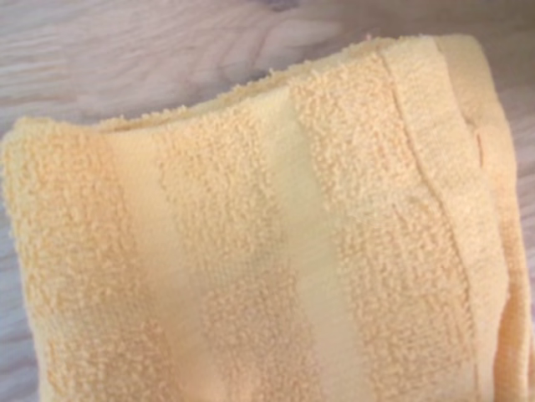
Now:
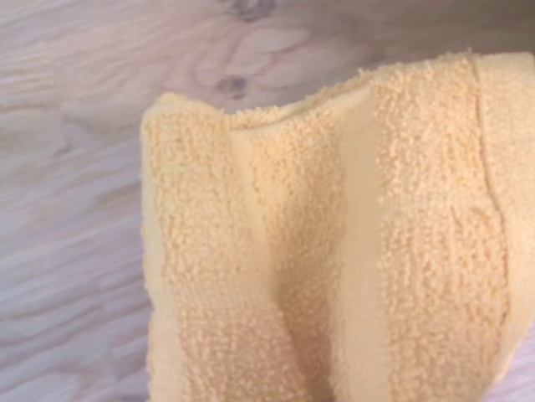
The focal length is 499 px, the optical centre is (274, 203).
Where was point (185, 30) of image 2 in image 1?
[210, 18]
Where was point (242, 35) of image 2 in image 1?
[271, 26]
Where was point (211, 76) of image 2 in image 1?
[239, 71]
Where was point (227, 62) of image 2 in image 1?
[256, 56]
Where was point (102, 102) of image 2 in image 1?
[123, 96]
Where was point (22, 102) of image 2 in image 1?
[33, 94]
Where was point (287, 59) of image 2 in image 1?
[320, 54]
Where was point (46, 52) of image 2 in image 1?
[56, 37]
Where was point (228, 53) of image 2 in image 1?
[257, 45]
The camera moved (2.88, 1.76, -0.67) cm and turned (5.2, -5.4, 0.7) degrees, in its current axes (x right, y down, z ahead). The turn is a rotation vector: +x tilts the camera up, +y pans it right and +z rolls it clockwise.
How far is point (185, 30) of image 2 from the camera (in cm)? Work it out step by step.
Match in image 1: (210, 18)
Lens distortion: small
Without the rotation = (210, 18) rotated by (-5.2, 5.4, -0.7) degrees = (257, 70)
Disparity in x = 257 − 185 = 72 px
Pixels from centre = 257 − 274 = -17 px
Depth = (focal length × move right − pixels from centre × move ahead) ÷ disparity = (499 × 2.88 − (-17) × (-0.67)) ÷ 72 = (1437.12 − 11.39) ÷ 72 = 1425.73 ÷ 72 = 19.8 cm
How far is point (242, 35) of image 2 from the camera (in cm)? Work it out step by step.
Match in image 1: (271, 26)
Lens distortion: small
Without the rotation = (271, 26) rotated by (-5.2, 5.4, -0.7) degrees = (316, 75)
Disparity in x = 316 − 242 = 74 px
Pixels from centre = 316 − 274 = 42 px
Depth = (focal length × move right − pixels from centre × move ahead) ÷ disparity = (499 × 2.88 − 42 × (-0.67)) ÷ 74 = (1437.12 − (-28.14)) ÷ 74 = 1465.26 ÷ 74 = 19.8 cm
